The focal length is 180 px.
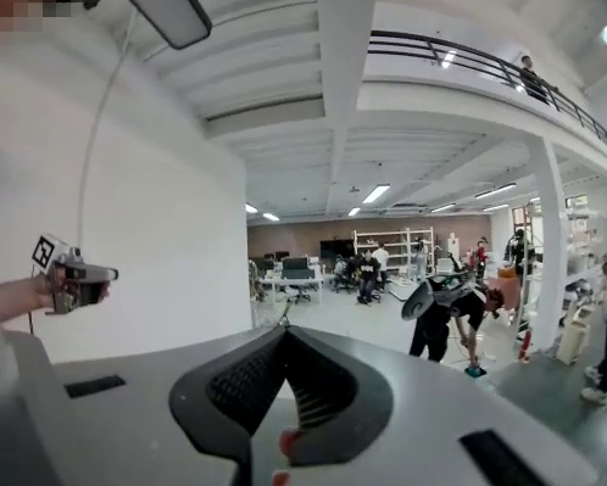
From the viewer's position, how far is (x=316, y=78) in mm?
1118

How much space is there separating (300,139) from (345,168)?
1.202 meters

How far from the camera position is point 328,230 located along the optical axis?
19.660ft

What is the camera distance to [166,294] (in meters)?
1.020

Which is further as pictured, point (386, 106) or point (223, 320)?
point (223, 320)

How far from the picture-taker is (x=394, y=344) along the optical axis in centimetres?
263.0

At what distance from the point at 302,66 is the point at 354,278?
18.258 feet

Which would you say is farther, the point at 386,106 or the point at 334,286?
the point at 334,286

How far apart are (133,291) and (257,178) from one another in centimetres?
276.7

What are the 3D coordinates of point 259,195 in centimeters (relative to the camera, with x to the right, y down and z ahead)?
(-102.7, -110.4, 408.7)

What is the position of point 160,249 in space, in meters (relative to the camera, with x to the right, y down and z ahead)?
(-0.922, 0.047, 0.993)

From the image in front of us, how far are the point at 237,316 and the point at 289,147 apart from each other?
222.5 cm

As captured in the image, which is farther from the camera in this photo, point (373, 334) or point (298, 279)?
point (298, 279)

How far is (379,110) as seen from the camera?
1185 mm

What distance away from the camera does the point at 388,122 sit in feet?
4.365

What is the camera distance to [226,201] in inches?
74.94

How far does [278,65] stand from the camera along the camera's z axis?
3.150ft

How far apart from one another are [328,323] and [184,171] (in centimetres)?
361.9

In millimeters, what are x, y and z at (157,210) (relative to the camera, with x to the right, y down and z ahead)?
(-933, -207, 968)

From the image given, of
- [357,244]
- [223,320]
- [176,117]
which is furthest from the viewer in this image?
[357,244]

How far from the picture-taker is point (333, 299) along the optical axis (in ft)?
17.190

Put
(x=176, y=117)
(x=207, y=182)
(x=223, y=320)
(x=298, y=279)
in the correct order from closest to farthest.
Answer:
1. (x=176, y=117)
2. (x=207, y=182)
3. (x=223, y=320)
4. (x=298, y=279)

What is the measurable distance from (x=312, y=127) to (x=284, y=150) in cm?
62.0
